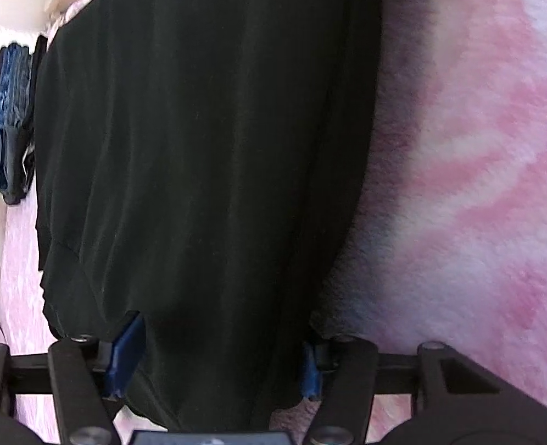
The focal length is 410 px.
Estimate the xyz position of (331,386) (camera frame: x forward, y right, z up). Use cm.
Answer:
(8.2, 1.3, -3.5)

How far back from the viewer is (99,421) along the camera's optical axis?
0.207 ft

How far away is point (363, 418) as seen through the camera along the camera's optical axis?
0.229 ft

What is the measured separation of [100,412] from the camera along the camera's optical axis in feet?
0.216

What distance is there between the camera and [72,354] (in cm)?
8.9

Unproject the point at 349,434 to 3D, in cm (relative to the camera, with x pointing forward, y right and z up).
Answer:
(6.4, 1.4, -3.7)

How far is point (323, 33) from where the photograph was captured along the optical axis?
0.358 ft

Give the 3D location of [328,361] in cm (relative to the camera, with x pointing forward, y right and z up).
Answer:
(10.2, 1.5, -3.6)

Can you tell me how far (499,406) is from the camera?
0.067 m

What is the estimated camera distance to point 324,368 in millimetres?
100

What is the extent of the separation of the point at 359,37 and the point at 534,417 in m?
0.110

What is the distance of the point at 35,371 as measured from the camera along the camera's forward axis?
8.4 centimetres

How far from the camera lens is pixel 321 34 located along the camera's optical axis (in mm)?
109
